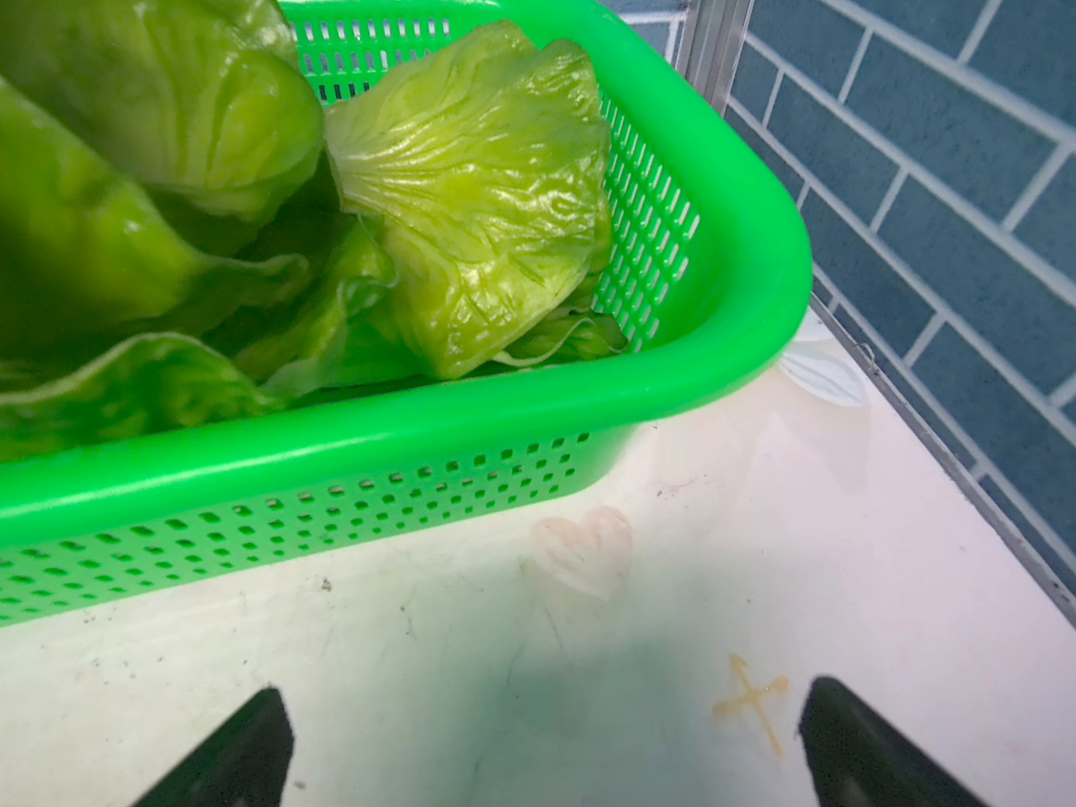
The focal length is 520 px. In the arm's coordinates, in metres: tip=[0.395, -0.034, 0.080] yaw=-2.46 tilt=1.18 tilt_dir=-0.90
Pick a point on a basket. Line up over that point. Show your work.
Basket: pixel (346, 446)
Spot straight below the gripper: (528, 773)
Gap right in the picture ≈ -0.037 m
Gap up in the picture ≈ 0.035 m
Picture right, in the arm's axes = (cos(yaw), sin(yaw)) = (cos(-2.46), sin(-2.46)) = (-0.777, -0.630)
Picture up, in the arm's axes = (-sin(yaw), cos(yaw)) = (0.630, -0.777)
Move = gap right × picture right + gap up × picture up = -0.037 × (-0.777, -0.630) + 0.035 × (0.630, -0.777) = (0.051, -0.004) m
Goal = tip + move = (0.395, -0.034) + (0.051, -0.004) = (0.446, -0.038) m
Length of the move = √(0.051² + (-0.004)²) = 0.051 m
Lined up before the move (within 0.02 m)? 0.051 ≥ 0.02, so no
